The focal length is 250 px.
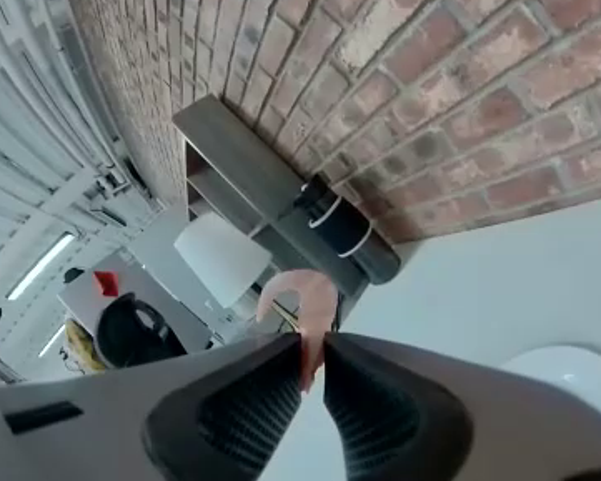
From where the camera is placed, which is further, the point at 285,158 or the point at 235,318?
the point at 235,318

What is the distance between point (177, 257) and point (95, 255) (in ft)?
11.291

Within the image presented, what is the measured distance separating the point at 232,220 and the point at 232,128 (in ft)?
0.969

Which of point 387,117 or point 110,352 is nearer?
point 387,117

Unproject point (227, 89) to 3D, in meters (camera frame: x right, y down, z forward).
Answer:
(-0.175, -0.349, 0.514)

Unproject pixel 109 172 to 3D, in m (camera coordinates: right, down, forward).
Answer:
(-2.220, -0.737, 2.454)

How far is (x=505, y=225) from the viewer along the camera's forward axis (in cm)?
31.8

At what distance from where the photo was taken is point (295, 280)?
11.9cm

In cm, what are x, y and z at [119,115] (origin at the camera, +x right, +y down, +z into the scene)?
(-131.9, -86.3, 146.0)

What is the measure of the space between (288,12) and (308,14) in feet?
0.120

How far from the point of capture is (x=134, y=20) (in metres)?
0.505

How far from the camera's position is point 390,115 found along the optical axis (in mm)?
323

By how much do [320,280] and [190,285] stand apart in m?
1.558

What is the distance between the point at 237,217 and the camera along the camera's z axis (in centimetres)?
76.1

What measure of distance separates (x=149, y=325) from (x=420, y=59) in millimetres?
920

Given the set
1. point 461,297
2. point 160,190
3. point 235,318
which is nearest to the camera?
point 461,297

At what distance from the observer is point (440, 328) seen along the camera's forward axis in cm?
30.3

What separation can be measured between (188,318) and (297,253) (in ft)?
3.630

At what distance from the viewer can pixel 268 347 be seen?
0.319 ft

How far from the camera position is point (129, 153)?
2.426 m

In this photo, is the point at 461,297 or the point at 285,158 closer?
the point at 461,297

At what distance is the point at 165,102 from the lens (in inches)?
31.18

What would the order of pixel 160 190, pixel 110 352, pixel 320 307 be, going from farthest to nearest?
1. pixel 160 190
2. pixel 110 352
3. pixel 320 307
